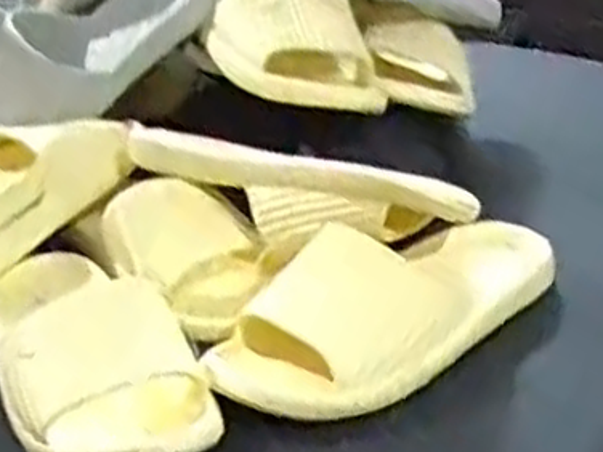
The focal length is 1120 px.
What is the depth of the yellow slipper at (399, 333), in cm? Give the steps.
Edges: (253, 409), (500, 221)
Physical size across the line of sight ≈ 18.4 cm
Size in pixels = √((500 - 253)² + (409 - 221)²) = 310 px
Depth = focal length · physical size / size in pixels = 1120 · 18.4 / 310 = 66.5 cm
